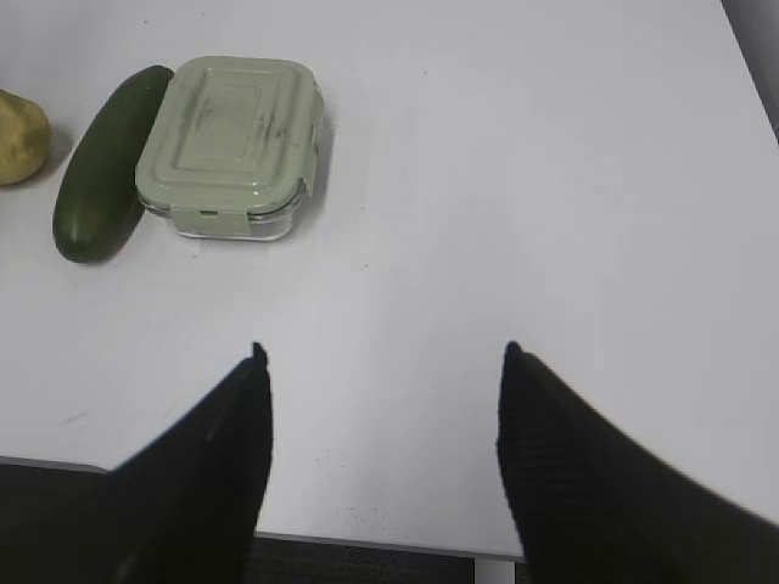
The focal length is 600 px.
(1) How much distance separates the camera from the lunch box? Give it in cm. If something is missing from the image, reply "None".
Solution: The camera is 38.4 cm from the lunch box.
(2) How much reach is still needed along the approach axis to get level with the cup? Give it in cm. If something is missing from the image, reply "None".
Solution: None
